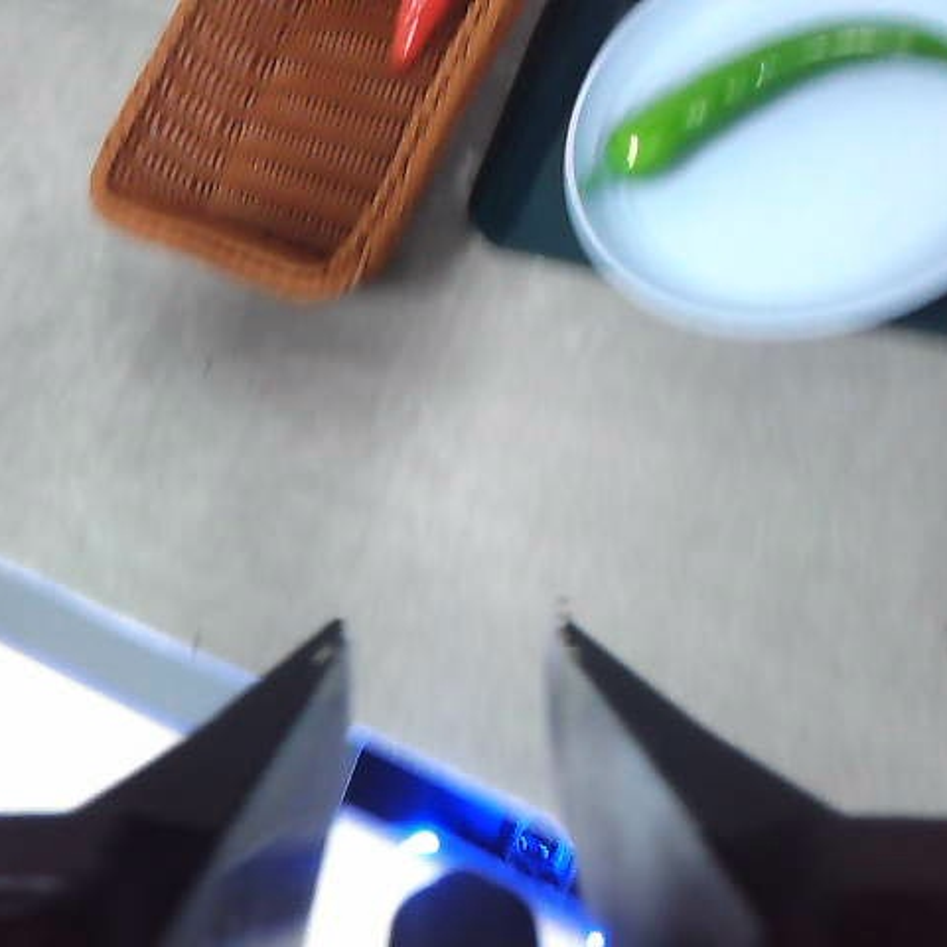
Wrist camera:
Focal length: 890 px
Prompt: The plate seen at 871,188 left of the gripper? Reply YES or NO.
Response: NO.

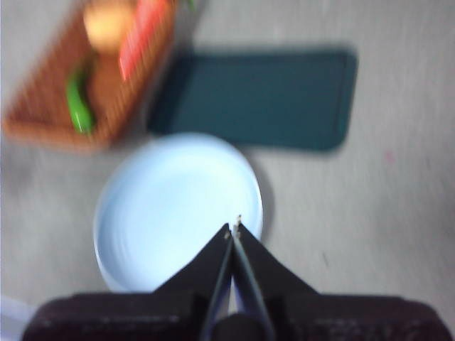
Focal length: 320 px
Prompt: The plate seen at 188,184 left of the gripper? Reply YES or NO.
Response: YES.

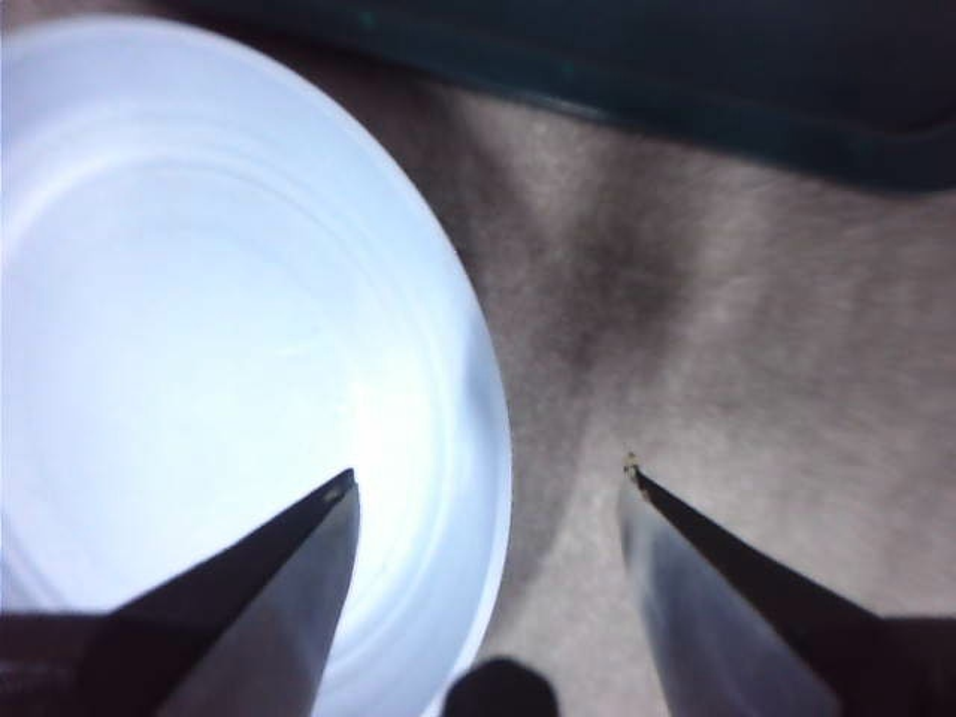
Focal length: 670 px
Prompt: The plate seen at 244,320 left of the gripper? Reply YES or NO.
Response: YES.

